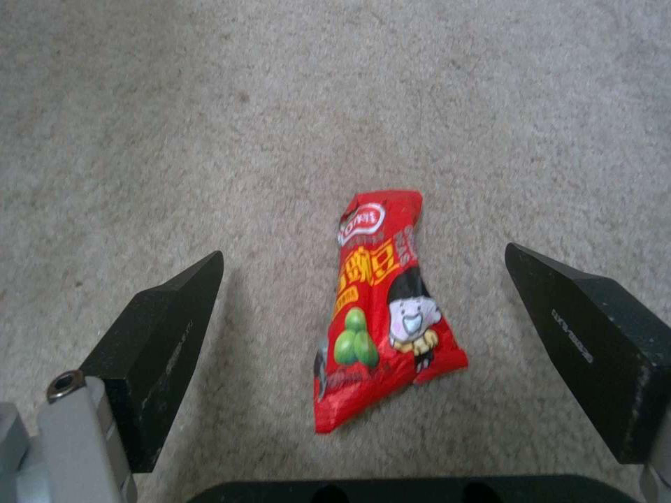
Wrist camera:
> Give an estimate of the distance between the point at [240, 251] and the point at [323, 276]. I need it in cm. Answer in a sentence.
The point at [240, 251] and the point at [323, 276] are 3.7 centimeters apart.
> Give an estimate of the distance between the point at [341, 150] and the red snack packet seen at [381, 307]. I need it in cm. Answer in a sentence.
The point at [341, 150] and the red snack packet seen at [381, 307] are 7.5 centimeters apart.
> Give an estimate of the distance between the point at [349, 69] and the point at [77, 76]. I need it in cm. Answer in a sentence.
The point at [349, 69] and the point at [77, 76] are 15.4 centimeters apart.
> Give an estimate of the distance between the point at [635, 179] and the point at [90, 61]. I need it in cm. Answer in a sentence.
The point at [635, 179] and the point at [90, 61] are 29.9 centimeters apart.
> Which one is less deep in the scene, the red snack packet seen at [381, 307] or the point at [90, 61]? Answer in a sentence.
Between the red snack packet seen at [381, 307] and the point at [90, 61], the lens is nearest to the red snack packet seen at [381, 307].
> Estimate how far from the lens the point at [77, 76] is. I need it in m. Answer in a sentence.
In this image, the depth of the point at [77, 76] is roughly 0.191 meters.
